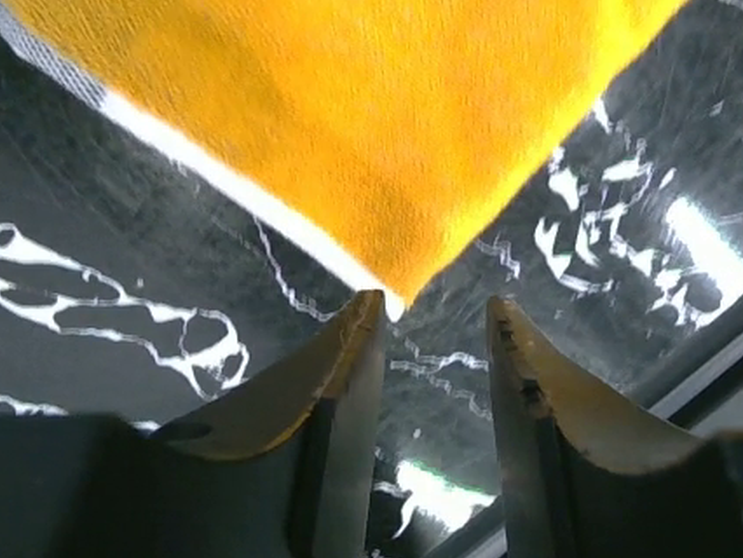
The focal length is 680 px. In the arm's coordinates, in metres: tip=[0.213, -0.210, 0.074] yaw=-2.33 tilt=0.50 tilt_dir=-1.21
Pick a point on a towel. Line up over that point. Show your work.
Towel: pixel (358, 6)
Going straight down, the gripper lands at: (397, 222)
Error right in the image ≈ -0.008 m
Error up in the image ≈ 0.058 m
Image right, in the arm's axes = (cos(yaw), sin(yaw)) = (cos(-2.33), sin(-2.33)) = (-0.688, -0.725)
Image up, in the arm's axes = (-sin(yaw), cos(yaw)) = (0.725, -0.688)
Move = error right * image right + error up * image up = -0.008 * (-0.688, -0.725) + 0.058 * (0.725, -0.688) = (0.048, -0.034) m
Target = tip + move = (0.213, -0.210) + (0.048, -0.034) = (0.261, -0.244) m
Length of the move = sqrt(0.048^2 + (-0.034)^2) = 0.059 m
Lined up before the move (within 0.02 m)? 0.059 >= 0.02, so no
